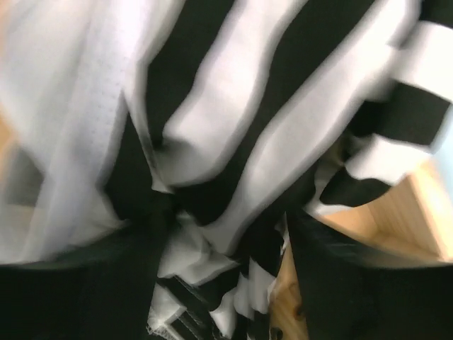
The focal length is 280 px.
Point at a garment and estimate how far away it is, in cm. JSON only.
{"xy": [245, 91], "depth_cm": 8.9}
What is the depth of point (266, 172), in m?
0.10
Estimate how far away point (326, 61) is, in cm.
8.3
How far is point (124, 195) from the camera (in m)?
0.10
